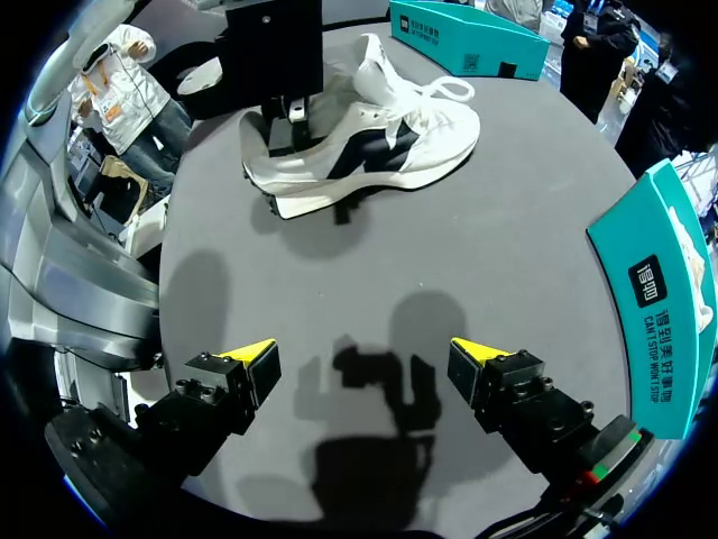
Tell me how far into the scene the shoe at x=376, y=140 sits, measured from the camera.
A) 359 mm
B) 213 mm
B
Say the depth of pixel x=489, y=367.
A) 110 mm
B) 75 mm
B
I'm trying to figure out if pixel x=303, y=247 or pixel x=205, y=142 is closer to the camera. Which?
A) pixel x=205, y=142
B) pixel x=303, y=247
B
